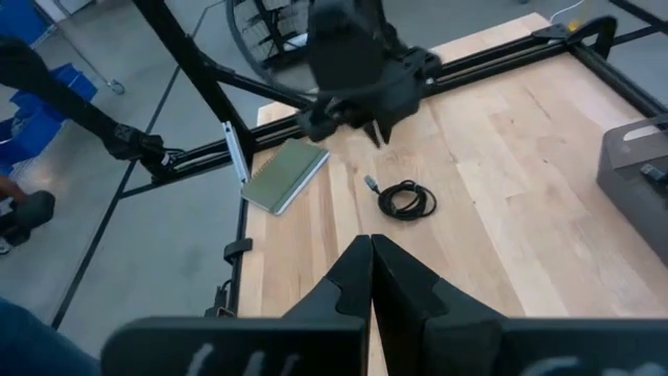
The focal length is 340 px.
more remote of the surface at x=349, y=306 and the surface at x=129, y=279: surface at x=129, y=279
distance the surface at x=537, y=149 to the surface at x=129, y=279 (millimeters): 2101
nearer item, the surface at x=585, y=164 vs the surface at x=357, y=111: surface at x=357, y=111
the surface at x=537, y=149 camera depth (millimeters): 568
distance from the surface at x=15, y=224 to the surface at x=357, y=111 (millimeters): 3269
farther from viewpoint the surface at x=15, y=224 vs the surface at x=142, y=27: surface at x=142, y=27
